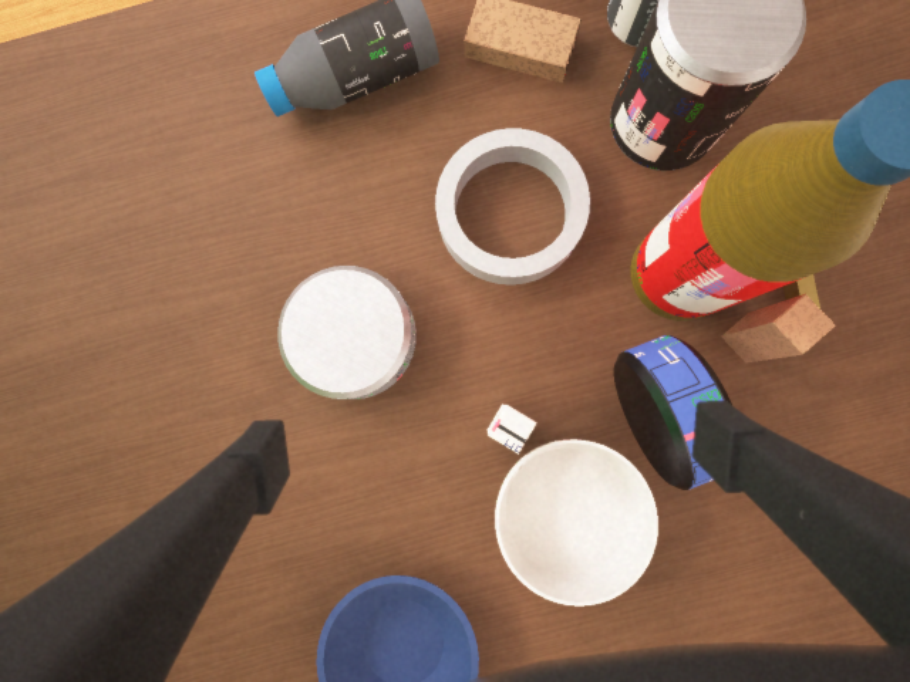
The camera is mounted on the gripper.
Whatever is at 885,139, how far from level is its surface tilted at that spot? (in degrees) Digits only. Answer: 0
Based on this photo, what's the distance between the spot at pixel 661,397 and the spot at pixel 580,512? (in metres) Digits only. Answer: 0.110
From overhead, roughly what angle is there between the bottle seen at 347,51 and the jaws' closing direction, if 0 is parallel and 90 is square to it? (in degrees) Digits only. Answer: 21
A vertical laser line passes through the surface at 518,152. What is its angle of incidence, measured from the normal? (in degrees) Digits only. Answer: 88
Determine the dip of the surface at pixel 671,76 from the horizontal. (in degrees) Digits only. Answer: 90
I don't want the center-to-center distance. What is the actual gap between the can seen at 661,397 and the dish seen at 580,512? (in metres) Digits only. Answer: 0.011
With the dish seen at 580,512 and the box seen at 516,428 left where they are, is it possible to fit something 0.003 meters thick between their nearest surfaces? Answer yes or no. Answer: Yes
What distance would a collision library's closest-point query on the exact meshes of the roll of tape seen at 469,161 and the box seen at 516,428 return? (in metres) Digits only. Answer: 0.082
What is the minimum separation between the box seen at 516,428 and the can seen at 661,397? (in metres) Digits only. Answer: 0.060
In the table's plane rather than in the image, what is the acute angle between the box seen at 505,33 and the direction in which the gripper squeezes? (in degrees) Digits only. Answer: 20
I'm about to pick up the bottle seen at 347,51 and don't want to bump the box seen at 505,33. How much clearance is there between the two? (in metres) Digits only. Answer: 0.021
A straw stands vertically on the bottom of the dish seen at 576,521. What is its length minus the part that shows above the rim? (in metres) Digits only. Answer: 0.034
